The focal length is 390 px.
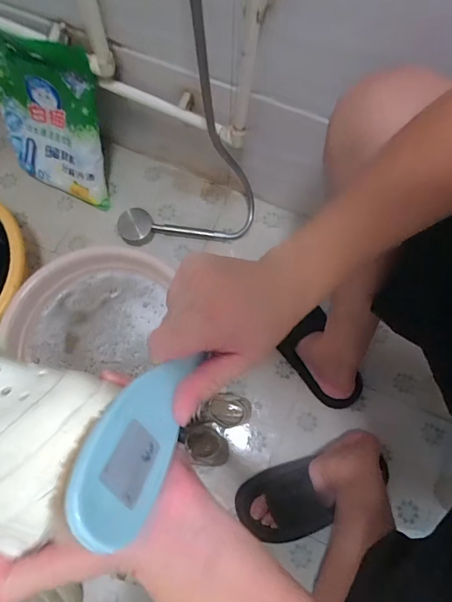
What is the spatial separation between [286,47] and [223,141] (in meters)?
0.20

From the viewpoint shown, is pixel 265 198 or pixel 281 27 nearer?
pixel 281 27

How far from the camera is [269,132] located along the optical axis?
0.68 m

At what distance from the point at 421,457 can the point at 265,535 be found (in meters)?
0.32

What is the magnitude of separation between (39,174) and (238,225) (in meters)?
0.45

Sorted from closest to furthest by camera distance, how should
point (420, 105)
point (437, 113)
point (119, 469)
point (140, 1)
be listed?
point (119, 469)
point (437, 113)
point (420, 105)
point (140, 1)

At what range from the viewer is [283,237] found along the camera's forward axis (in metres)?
0.87

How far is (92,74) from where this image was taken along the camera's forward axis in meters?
0.66

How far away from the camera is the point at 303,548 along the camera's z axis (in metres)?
0.70

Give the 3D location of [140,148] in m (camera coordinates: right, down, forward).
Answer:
(-0.192, -0.343, 0.880)

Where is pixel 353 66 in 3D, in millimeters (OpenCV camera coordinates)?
(169, -311, 528)

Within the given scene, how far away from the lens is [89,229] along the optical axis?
2.877 ft

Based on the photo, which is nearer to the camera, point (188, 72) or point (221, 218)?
point (188, 72)

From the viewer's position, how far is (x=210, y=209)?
2.900 ft

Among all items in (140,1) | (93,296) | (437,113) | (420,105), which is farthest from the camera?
(93,296)

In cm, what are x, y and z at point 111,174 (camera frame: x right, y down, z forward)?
(-26.3, -29.0, 89.7)

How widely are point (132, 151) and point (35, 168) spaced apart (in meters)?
0.21

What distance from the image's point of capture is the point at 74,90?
2.311 feet

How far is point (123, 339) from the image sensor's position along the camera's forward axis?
2.338 ft

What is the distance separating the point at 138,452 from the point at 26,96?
80.4 centimetres

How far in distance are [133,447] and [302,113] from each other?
1.909ft

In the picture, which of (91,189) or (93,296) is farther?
(91,189)

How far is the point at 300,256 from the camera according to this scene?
298mm
